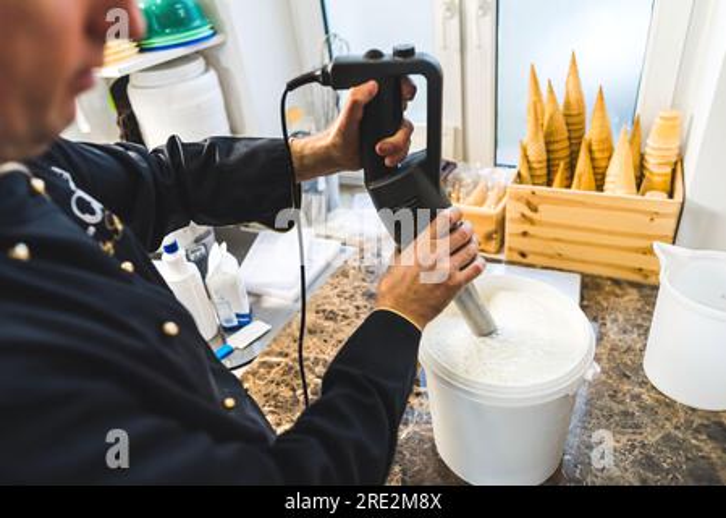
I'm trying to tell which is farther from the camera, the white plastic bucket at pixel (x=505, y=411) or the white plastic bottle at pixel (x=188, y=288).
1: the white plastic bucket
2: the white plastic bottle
2
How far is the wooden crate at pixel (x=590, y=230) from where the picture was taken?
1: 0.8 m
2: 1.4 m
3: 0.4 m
2
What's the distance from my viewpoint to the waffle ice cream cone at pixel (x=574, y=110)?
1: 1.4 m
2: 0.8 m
1
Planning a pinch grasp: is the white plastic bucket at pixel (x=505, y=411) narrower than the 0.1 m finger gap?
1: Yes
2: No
2
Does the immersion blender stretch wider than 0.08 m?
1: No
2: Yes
2
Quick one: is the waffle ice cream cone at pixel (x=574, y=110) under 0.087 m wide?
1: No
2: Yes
2
